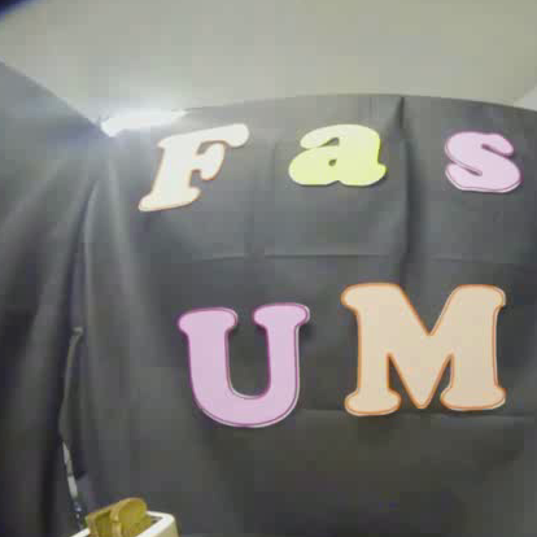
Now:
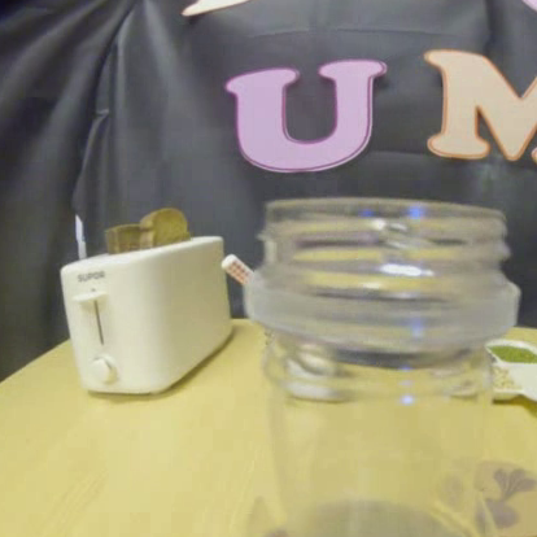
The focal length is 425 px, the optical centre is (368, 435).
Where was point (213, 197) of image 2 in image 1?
[175, 445]
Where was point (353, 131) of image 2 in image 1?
[284, 390]
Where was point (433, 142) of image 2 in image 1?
[350, 401]
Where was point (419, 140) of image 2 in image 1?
[338, 399]
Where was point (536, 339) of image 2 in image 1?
out of view
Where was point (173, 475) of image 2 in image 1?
out of view
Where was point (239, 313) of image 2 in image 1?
out of view
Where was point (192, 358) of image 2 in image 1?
out of view
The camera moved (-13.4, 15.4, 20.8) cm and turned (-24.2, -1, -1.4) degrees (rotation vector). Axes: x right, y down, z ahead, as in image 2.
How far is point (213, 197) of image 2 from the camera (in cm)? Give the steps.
Match in image 1: (175, 445)
Lens distortion: too large to triangulate
Estimated depth ~ 65.3 cm
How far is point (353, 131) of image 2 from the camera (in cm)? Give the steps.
Match in image 1: (284, 390)
Lens distortion: too large to triangulate
Estimated depth ~ 58.8 cm
